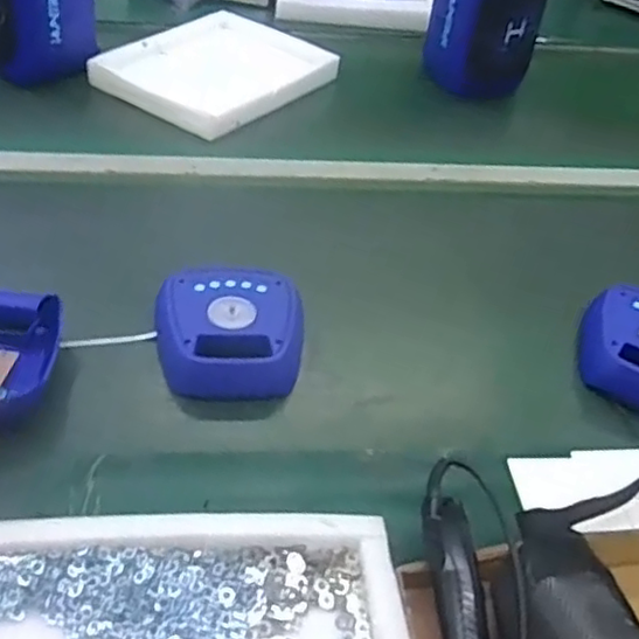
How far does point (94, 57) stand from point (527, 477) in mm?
947

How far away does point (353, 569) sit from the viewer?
1.966 feet

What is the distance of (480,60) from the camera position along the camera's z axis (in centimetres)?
129.3

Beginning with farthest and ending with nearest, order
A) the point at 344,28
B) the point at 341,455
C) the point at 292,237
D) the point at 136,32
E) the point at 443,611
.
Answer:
the point at 344,28 > the point at 136,32 > the point at 292,237 > the point at 341,455 > the point at 443,611

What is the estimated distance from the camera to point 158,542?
1.921 feet

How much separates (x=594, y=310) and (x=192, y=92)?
68.1 cm

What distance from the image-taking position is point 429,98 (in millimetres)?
1397

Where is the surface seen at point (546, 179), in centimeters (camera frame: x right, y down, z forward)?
(34.8, -21.6, 115.3)

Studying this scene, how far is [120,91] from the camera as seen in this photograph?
1.178 metres

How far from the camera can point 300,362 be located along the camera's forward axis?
0.811 metres

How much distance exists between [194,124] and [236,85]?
0.118 metres

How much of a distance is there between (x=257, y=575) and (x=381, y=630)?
0.336 ft

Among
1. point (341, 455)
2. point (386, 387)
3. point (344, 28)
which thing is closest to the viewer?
point (341, 455)

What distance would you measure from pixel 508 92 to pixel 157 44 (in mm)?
643

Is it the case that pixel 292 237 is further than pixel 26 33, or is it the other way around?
pixel 26 33

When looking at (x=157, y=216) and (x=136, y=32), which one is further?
(x=136, y=32)

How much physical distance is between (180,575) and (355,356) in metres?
0.345

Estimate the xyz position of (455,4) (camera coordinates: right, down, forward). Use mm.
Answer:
(232, -543, 1271)

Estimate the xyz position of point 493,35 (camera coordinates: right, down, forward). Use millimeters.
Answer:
(295, -484, 1263)

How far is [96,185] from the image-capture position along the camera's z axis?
1036mm

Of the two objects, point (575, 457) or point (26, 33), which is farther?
point (26, 33)

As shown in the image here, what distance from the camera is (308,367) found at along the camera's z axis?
81.5 cm

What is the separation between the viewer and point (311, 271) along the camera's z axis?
0.980 meters
